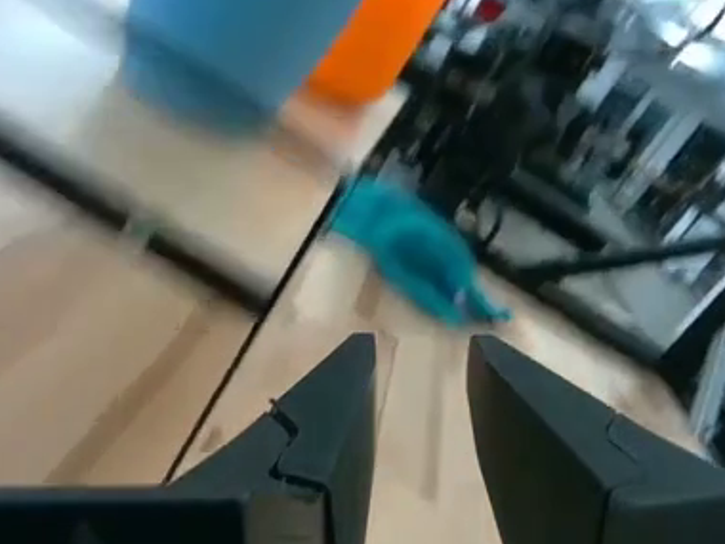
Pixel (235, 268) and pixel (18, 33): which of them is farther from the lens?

pixel (18, 33)

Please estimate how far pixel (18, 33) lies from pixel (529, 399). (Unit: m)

0.187

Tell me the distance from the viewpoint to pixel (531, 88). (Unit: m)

0.546

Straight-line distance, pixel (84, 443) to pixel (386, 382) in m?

0.221

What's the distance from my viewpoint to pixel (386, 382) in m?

0.415

